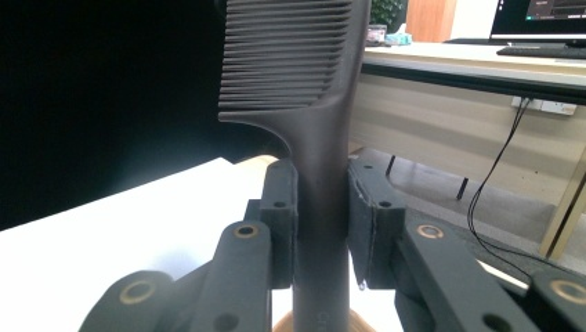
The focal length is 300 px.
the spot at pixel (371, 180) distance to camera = 0.088 meters
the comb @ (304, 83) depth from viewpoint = 0.087 meters
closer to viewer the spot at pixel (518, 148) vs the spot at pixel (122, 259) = the spot at pixel (122, 259)
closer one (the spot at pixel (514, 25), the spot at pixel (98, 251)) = the spot at pixel (98, 251)
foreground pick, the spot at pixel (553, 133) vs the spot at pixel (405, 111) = the spot at pixel (553, 133)
